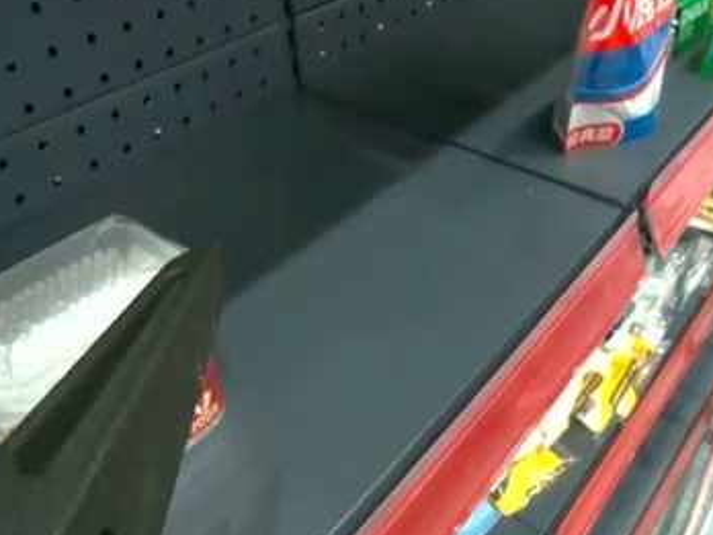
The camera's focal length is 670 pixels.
point (507, 201)-point (78, 320) closer to camera - point (78, 320)
farther from lens, point (656, 37) or point (558, 292) - point (656, 37)
point (103, 5) z distance from camera - 44.9 cm
distance from camera to point (711, 236) - 99.3 cm
distance from point (78, 320) to point (468, 210) - 24.3 cm
point (656, 37)–point (711, 236) distance - 68.3 cm
depth reading for point (468, 210) - 41.8 cm
